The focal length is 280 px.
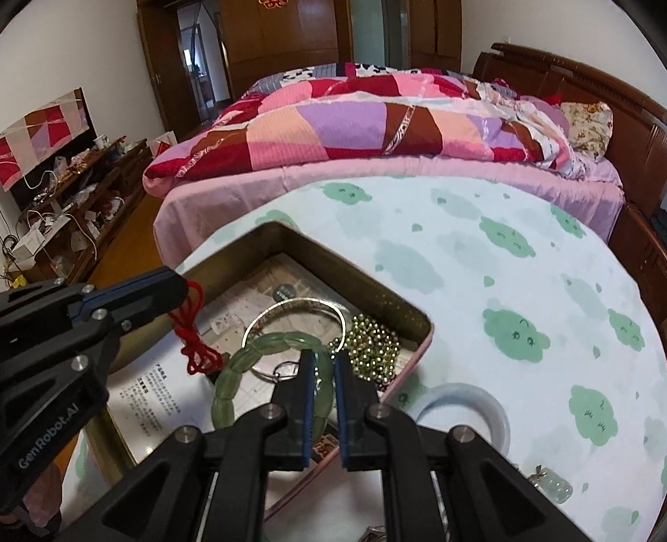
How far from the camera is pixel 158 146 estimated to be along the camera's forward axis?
2140 mm

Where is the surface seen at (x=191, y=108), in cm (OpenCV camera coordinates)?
(-194.5, -233.2, 296.7)

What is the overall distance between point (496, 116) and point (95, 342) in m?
1.24

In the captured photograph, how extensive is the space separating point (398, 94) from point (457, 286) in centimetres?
95.3

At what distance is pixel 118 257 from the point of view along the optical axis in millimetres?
1228

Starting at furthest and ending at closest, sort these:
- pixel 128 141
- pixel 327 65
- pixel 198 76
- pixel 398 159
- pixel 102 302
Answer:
pixel 198 76 → pixel 128 141 → pixel 327 65 → pixel 398 159 → pixel 102 302

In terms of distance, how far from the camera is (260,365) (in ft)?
0.57

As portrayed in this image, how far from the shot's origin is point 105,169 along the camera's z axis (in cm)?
133.1

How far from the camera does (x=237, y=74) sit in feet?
7.69

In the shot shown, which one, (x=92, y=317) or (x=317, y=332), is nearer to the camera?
(x=92, y=317)

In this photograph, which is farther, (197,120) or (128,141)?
(197,120)

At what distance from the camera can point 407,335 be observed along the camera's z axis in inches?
6.82

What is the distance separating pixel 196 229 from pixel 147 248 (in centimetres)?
80.8

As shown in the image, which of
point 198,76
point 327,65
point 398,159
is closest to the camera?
point 398,159

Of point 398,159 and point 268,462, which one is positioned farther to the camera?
point 398,159

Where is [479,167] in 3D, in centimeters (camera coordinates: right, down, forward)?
(45.7, -32.9, 72.6)

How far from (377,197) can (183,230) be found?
2.182 ft

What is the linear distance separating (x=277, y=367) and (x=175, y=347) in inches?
3.25

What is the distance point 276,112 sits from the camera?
0.73m

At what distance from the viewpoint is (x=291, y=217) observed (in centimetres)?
28.3

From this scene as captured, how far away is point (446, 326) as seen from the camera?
7.61 inches

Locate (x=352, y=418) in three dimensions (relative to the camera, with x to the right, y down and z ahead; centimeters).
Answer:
(0.6, 4.5, 7.5)

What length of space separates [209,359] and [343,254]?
5.90 inches
